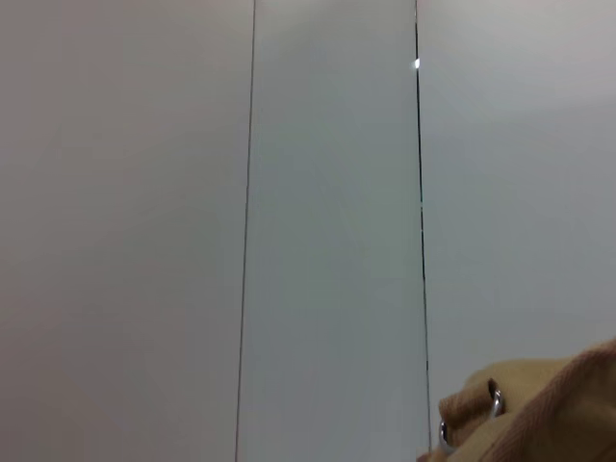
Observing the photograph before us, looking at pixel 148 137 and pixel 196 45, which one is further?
pixel 196 45

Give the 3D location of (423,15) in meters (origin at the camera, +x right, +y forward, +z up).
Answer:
(0.209, 1.011, 0.373)

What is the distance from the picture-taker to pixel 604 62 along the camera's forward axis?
2.758 ft

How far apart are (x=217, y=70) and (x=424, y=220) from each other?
472mm

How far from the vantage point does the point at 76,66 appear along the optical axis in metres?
0.440

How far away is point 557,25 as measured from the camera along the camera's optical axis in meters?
0.886

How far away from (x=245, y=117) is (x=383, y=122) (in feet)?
1.064

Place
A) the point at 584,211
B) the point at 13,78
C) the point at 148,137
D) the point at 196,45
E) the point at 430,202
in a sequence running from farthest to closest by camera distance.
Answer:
the point at 430,202, the point at 584,211, the point at 196,45, the point at 148,137, the point at 13,78

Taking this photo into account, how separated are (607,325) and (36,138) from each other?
27.97 inches

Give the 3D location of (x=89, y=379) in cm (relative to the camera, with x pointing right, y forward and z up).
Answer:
(-14.9, 41.6, -10.3)

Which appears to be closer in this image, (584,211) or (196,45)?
(196,45)

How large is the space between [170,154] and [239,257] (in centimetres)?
12.0

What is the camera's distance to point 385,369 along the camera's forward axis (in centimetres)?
77.9

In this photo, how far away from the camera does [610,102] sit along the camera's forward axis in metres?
0.825

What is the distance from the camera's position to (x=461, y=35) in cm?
96.7

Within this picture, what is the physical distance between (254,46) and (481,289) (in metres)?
0.483

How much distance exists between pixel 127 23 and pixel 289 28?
0.250 meters

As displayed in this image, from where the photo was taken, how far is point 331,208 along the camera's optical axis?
719 millimetres

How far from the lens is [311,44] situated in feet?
2.386

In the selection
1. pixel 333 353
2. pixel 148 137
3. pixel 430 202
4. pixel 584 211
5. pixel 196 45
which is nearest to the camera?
pixel 148 137

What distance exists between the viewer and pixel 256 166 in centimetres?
60.7

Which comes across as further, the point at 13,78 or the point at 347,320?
the point at 347,320

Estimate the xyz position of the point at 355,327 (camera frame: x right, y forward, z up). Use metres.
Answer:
(0.067, 0.728, -0.117)
